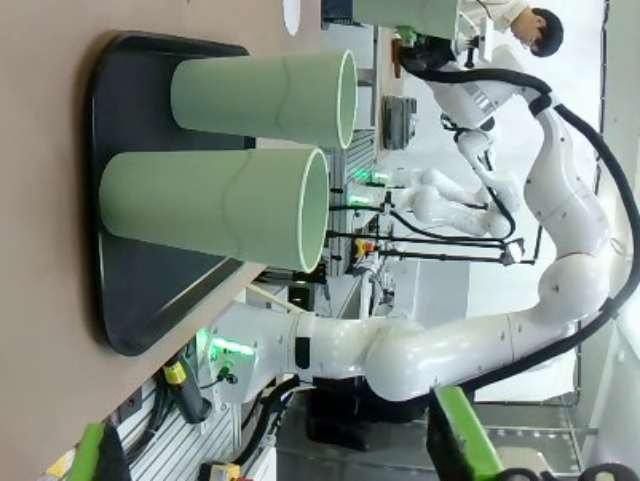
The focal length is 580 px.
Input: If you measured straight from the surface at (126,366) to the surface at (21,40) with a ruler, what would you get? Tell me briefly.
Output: roughly 28.3 cm
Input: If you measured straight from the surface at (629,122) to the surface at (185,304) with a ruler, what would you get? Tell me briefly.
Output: roughly 439.1 cm
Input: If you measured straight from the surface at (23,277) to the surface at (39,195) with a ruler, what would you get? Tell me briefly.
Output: roughly 5.1 cm
